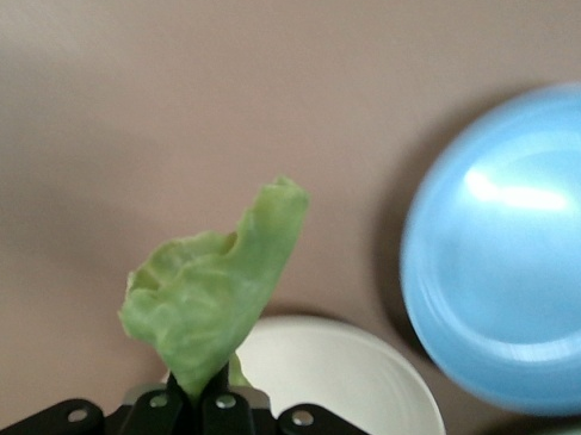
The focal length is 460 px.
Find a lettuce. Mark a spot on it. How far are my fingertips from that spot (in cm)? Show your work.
Where the fingertips would meet: at (203, 381), depth: about 16.4 cm
Lettuce: at (211, 291), depth: about 14.5 cm
Ahead = object depth - fingertip depth = 14.5 - 16.4 = -1.9 cm
Right of the fingertips: about 0.4 cm
Down from the fingertips: about -3.6 cm
Distance = sqrt(ahead^2 + right^2 + down^2) = sqrt((-1.9)^2 + 0.4^2 + (-3.6)^2) = 4.1 cm
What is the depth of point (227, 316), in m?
0.146
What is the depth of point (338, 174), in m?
0.286
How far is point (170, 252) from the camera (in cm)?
14.7
